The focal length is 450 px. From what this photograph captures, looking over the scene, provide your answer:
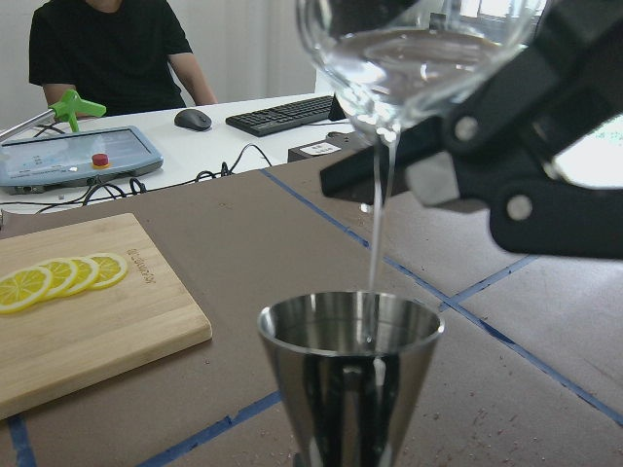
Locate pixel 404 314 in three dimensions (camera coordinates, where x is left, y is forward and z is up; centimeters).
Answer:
(-3.8, 18.4, -3.2)

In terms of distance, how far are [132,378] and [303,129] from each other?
991 mm

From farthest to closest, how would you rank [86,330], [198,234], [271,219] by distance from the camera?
[271,219] → [198,234] → [86,330]

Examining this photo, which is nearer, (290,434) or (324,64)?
(324,64)

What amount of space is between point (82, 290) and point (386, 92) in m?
0.402

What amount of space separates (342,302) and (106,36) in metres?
1.533

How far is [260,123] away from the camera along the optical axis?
1229mm

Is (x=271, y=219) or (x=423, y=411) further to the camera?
(x=271, y=219)

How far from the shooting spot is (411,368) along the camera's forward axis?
0.146 metres

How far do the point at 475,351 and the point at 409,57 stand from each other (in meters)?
0.378

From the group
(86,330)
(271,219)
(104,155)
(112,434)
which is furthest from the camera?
(104,155)

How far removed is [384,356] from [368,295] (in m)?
0.054

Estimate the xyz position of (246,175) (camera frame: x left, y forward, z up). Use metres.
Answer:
(0.105, 0.729, 0.098)

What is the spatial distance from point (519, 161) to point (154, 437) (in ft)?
1.057

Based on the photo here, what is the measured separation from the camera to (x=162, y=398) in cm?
35.7

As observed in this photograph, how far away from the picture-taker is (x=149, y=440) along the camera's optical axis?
32.6 cm

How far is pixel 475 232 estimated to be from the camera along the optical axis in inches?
24.74

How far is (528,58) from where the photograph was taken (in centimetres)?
9.2

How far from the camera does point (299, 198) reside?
674 millimetres

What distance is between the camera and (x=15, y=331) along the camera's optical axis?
1.252 feet

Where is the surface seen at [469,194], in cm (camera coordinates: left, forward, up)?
(-3.9, 11.3, 1.0)

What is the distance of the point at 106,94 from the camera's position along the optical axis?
147.3 cm

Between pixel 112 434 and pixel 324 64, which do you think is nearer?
pixel 324 64
